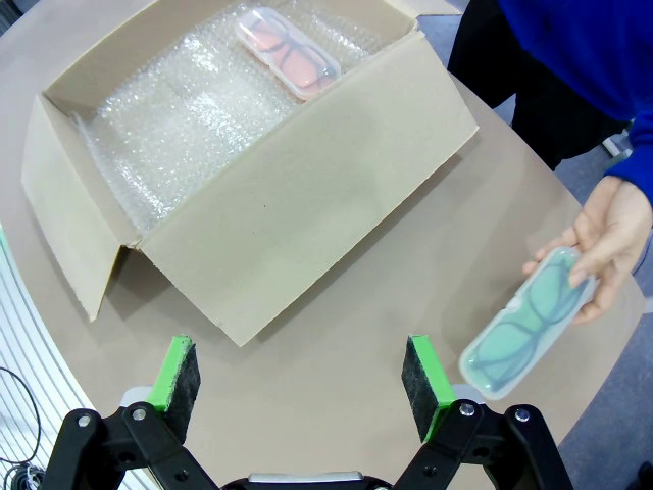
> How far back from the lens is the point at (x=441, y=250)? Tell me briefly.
37.5 centimeters or so.
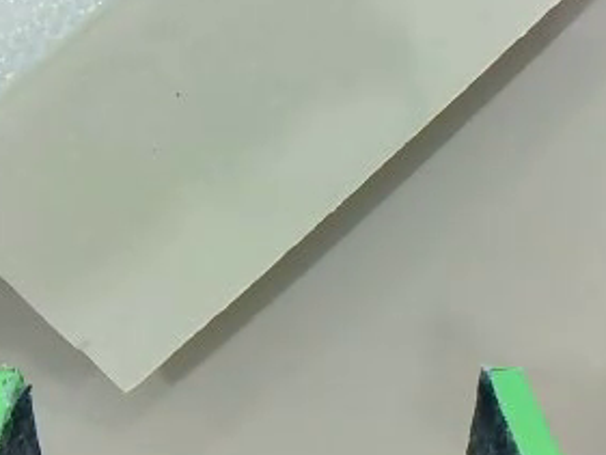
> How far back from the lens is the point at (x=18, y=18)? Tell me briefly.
38.1 centimeters or so.
